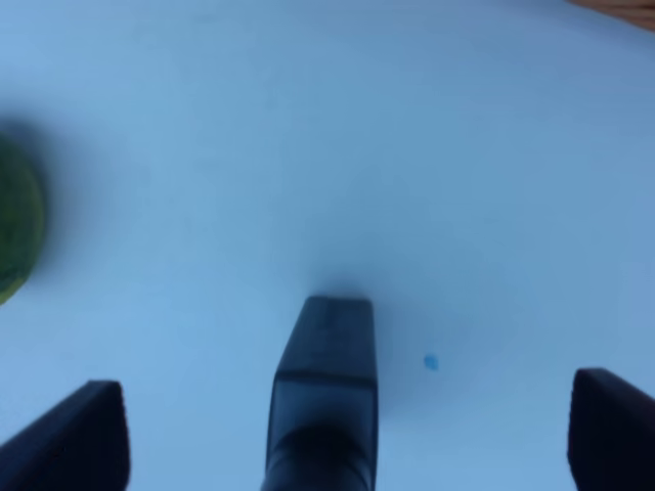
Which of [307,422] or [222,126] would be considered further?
[222,126]

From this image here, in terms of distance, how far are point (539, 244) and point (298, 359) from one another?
0.143 metres

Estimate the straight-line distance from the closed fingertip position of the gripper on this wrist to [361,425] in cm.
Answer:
7.9

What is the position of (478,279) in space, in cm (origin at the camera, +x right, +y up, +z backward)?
(7.2, -1.4, -29.4)

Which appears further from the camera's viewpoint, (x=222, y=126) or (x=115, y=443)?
(x=222, y=126)

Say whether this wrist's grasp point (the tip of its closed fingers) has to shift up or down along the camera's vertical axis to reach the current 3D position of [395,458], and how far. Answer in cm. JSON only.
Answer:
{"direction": "down", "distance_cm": 7.3}

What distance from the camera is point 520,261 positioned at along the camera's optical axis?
292 mm

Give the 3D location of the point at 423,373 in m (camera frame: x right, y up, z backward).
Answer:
(0.047, -0.061, -0.301)

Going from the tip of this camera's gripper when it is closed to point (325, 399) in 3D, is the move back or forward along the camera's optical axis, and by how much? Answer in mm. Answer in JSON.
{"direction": "forward", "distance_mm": 74}

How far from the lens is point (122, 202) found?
0.956ft

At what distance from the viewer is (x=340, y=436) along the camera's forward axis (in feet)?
0.629

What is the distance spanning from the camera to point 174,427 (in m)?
0.308

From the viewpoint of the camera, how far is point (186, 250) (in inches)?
11.59

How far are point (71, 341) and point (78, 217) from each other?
2.40 inches

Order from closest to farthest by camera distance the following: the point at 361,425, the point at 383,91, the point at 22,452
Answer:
the point at 22,452
the point at 361,425
the point at 383,91

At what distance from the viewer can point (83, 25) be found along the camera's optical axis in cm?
27.9

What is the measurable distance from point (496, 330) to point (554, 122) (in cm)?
10.0

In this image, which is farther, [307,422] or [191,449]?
[191,449]

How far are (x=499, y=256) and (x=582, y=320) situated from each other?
0.166ft

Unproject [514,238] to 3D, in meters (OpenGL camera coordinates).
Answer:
(0.088, 0.005, -0.290)

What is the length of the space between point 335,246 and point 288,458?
0.415 feet

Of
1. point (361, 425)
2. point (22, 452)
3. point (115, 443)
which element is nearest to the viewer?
point (22, 452)

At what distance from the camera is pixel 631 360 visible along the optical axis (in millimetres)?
298

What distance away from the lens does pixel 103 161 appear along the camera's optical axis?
28.8 centimetres

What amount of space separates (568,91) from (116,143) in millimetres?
207

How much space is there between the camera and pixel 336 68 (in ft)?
0.920

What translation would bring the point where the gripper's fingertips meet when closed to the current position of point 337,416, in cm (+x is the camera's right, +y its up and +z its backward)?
(-0.1, -2.2, -7.4)
